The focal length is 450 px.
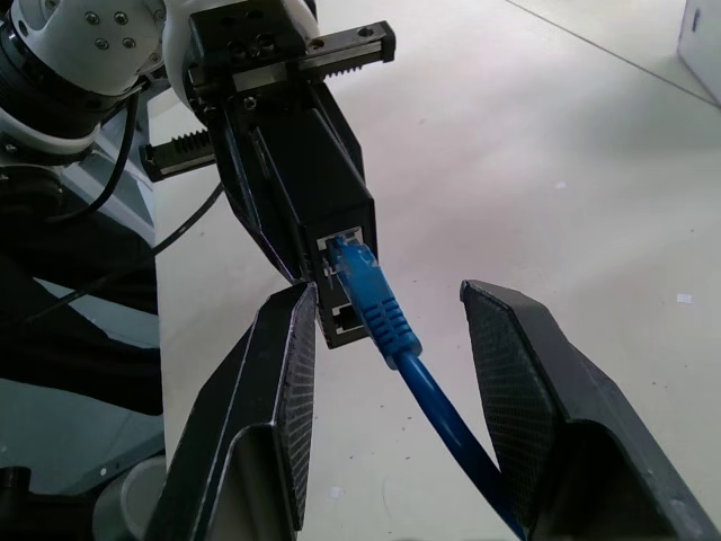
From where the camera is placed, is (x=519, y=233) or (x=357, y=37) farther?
(x=519, y=233)

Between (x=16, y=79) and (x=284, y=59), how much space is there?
0.492 ft

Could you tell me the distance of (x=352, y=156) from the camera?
0.144 meters

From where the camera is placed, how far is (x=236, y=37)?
130 mm

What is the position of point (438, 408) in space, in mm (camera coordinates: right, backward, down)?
(15, -79, 25)

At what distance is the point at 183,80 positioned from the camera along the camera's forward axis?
0.146 meters

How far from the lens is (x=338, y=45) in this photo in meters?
0.138

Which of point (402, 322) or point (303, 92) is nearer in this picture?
point (402, 322)

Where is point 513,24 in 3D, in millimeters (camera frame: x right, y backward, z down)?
(133, -369, -207)

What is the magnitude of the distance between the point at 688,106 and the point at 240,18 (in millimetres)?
272

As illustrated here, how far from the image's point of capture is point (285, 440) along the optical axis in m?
0.061

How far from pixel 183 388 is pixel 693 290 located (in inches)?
11.49

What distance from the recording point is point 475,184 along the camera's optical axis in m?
0.290

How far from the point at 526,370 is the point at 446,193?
0.238 m

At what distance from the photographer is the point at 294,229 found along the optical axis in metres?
0.112

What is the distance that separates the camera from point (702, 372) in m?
0.184

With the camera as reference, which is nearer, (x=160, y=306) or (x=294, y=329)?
(x=294, y=329)

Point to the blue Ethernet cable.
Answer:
(383, 316)
